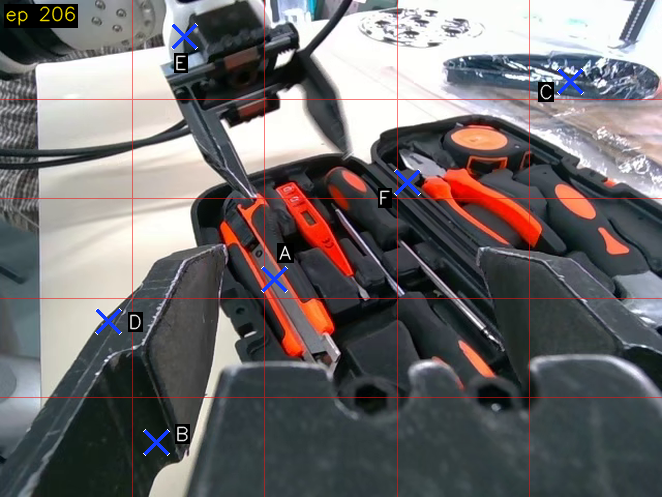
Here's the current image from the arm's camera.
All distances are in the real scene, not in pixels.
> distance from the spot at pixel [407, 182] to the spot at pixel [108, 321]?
Approximately 0.265 meters
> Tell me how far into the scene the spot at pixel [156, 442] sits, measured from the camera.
Approximately 0.064 meters
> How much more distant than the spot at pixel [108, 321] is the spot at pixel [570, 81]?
Approximately 0.360 meters
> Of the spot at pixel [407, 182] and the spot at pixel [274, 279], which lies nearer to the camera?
The spot at pixel [274, 279]
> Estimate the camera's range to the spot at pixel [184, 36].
Approximately 0.221 meters
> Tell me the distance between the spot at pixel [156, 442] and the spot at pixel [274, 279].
Approximately 0.179 meters
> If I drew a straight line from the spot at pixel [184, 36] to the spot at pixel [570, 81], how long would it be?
Approximately 0.393 meters
